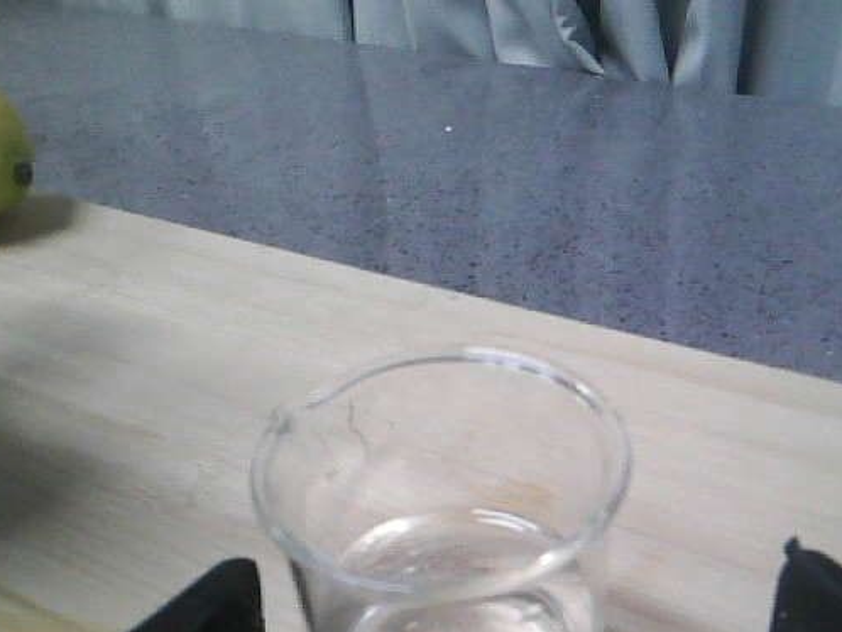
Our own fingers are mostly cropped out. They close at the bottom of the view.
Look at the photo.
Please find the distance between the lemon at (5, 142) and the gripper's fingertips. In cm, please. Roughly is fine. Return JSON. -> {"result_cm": 27}
